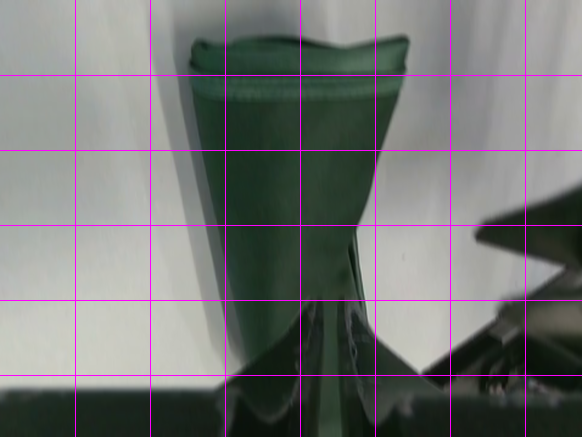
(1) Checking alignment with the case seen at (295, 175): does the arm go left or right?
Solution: left
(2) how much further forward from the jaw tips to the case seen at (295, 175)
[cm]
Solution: 5.6cm
